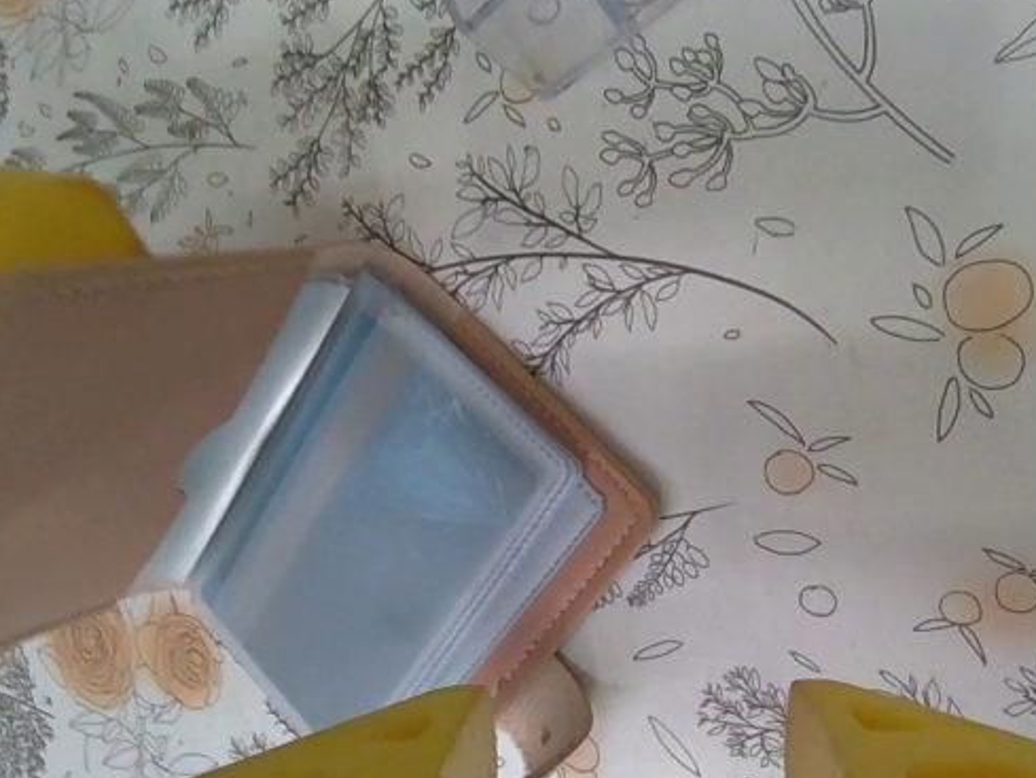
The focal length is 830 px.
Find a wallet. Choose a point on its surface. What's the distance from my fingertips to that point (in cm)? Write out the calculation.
Where the fingertips would meet: pixel (641, 723), depth ≈ 9.3 cm
Wallet: pixel (282, 435), depth ≈ 17.8 cm
Ahead = object depth − fingertip depth = 17.8 − 9.3 = 8.5 cm
Right of the fingertips ≈ -7.6 cm
Down from the fingertips ≈ -3.0 cm
Total distance = √(ahead² + right² + down²) = √(8.5² + (-7.6)² + (-3.0)²) = 11.8 cm
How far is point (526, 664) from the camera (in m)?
0.162
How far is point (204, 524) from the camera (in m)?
0.187
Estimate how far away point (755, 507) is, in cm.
14.5
